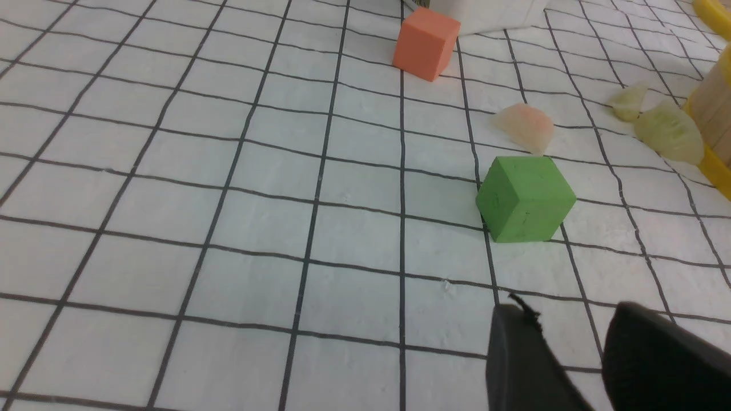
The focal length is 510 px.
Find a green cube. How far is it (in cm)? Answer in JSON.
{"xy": [526, 199], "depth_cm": 26.6}
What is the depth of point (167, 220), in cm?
25.5
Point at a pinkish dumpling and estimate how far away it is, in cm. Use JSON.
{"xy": [524, 127], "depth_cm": 36.6}
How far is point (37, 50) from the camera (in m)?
0.33
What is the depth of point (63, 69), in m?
0.32
